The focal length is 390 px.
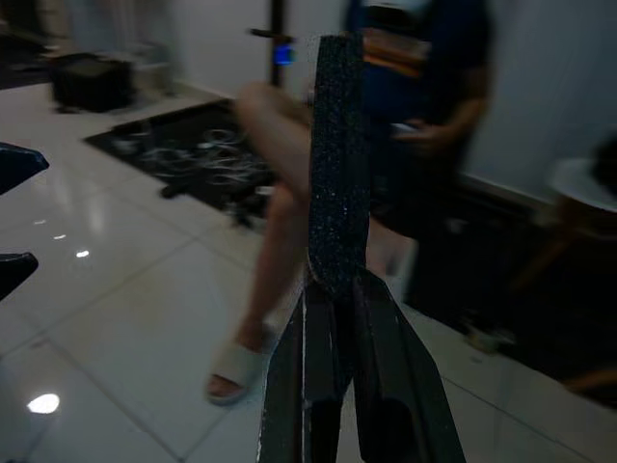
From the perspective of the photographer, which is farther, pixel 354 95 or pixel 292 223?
pixel 292 223

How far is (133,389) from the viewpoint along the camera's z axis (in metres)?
1.02

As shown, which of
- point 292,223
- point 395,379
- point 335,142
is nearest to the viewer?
point 395,379

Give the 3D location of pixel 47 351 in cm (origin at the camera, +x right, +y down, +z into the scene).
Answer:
(-73.7, 35.3, 108.5)

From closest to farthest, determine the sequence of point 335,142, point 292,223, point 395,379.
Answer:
point 395,379 < point 335,142 < point 292,223

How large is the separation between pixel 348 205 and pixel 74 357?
1.23m

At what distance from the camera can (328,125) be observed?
133 mm

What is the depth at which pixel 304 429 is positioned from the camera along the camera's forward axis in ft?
0.21

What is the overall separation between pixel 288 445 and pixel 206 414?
3.453 ft

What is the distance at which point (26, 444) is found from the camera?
0.90 metres

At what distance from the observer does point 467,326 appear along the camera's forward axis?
46.97 inches

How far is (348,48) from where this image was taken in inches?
5.91

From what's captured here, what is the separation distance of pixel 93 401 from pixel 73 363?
0.479ft

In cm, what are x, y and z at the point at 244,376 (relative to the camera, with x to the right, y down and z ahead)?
(-17.1, 40.0, 102.9)

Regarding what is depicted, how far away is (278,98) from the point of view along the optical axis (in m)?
0.93

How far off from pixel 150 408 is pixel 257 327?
333 mm

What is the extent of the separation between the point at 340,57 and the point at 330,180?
2.38 inches

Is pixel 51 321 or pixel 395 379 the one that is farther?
pixel 51 321

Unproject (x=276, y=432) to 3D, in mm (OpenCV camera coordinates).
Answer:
(-5, 34, 64)

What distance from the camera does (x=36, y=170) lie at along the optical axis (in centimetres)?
19.6

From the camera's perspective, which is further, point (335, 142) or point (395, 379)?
point (335, 142)

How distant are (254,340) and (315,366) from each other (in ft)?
3.47

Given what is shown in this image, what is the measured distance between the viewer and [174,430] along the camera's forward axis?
0.95 meters
